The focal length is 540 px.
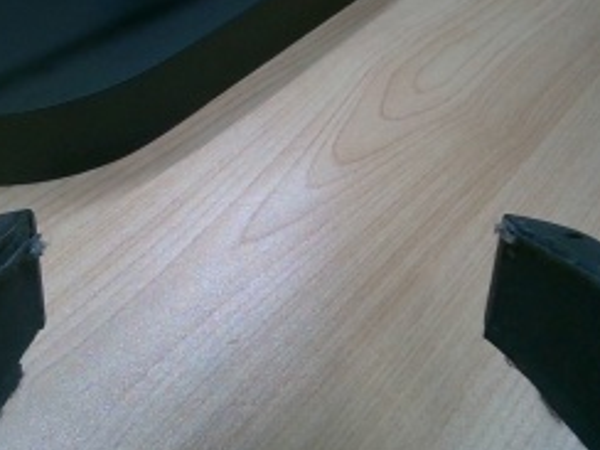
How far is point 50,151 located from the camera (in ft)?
0.537

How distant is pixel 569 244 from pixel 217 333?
89mm

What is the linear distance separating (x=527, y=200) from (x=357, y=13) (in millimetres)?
118

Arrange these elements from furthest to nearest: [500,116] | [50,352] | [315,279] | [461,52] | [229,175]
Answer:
[461,52], [500,116], [229,175], [315,279], [50,352]

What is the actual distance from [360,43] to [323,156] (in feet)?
0.231

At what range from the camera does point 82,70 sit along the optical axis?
208 millimetres

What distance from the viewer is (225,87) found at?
205 mm

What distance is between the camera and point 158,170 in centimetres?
17.9

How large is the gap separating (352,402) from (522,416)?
0.040 meters

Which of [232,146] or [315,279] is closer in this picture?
[315,279]

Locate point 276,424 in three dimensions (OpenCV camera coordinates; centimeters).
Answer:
(-0.6, 4.8, 13.2)

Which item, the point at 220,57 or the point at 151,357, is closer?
the point at 151,357

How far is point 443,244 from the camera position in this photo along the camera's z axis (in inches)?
6.64

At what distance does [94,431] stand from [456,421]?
0.087 metres

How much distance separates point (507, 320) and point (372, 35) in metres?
0.170

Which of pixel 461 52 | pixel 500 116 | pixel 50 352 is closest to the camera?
pixel 50 352

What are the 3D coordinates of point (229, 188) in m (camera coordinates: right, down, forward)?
(-0.024, -0.012, 0.177)

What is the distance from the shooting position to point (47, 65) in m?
0.208

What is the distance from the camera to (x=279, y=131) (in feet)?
0.639

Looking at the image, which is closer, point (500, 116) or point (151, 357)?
point (151, 357)

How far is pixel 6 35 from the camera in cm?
21.9

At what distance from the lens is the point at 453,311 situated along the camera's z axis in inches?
6.11

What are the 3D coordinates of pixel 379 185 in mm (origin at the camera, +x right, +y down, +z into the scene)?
(25, -13, 182)
